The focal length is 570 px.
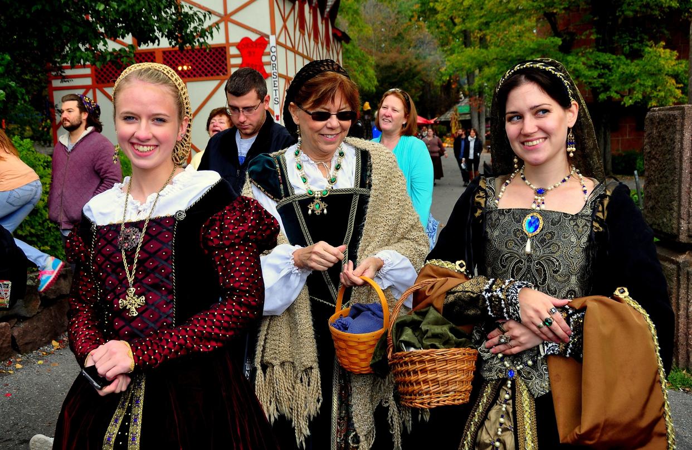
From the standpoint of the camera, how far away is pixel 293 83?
2.71m

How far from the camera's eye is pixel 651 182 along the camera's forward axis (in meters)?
4.17

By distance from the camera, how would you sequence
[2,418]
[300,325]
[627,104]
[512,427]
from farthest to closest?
1. [627,104]
2. [2,418]
3. [300,325]
4. [512,427]

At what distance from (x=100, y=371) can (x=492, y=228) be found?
147cm

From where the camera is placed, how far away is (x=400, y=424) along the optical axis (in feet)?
8.11

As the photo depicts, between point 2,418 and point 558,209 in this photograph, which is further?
point 2,418

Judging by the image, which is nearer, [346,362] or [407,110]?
[346,362]

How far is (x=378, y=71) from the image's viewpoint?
140ft

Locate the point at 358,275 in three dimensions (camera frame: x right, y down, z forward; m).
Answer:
(0.05, 0.22, 2.45)

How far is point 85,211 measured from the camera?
2062mm

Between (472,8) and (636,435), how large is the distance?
53.7 feet

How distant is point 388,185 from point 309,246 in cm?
56

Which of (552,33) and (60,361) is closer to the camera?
(60,361)

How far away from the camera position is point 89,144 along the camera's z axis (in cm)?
562

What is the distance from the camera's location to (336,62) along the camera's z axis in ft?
8.85

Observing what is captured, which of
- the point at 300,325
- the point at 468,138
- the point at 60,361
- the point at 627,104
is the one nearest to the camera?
the point at 300,325

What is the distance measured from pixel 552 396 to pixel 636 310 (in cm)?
40

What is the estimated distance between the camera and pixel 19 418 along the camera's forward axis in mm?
4070

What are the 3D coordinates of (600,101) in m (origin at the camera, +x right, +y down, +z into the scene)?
(7.61, -3.68, 17.06)

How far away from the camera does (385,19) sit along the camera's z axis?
45.7 metres

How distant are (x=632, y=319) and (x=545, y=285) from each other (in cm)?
34

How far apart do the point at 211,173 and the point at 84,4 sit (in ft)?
16.3

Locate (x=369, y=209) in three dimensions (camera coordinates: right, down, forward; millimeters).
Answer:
(110, -72, 2715)
